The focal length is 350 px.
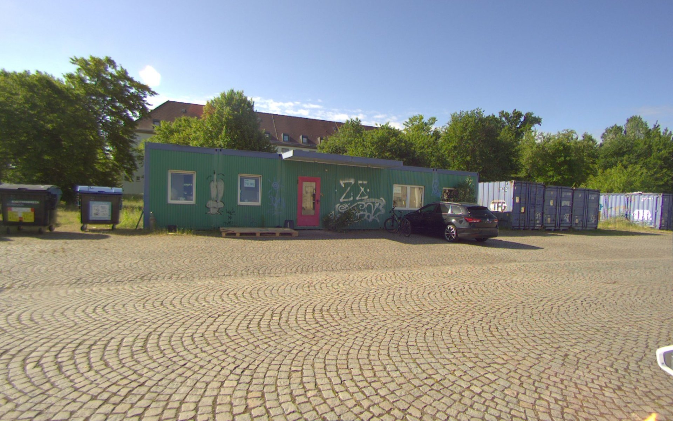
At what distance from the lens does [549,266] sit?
806 centimetres

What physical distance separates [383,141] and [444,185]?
67.5 feet

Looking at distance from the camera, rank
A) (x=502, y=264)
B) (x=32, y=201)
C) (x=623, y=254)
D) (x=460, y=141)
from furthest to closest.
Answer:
(x=460, y=141) → (x=623, y=254) → (x=32, y=201) → (x=502, y=264)

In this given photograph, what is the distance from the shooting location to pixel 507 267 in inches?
312

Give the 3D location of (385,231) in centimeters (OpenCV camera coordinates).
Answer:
(184, 72, 1372)

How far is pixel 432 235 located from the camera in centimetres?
1305

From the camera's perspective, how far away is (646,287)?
6.34m

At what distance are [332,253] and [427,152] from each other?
119 feet

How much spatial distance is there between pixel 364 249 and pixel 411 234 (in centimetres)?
405

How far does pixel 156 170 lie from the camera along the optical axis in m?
12.2

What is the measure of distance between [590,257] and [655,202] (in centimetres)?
2208

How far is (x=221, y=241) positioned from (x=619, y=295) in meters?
8.82

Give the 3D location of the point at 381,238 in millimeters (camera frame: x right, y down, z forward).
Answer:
(1436, 828, 11774)

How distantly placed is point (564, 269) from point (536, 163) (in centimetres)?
5135

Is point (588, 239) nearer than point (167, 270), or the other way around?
point (167, 270)

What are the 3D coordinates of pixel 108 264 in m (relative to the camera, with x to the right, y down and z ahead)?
(-4.40, 0.94, 6.57)

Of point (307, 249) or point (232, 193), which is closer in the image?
point (307, 249)

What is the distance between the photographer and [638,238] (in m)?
16.0

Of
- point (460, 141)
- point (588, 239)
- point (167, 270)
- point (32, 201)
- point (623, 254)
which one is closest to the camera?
point (167, 270)

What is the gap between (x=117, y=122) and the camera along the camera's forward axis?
104ft

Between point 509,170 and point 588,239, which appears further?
point 509,170

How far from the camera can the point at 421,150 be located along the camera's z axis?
121ft

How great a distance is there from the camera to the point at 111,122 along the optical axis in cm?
3124
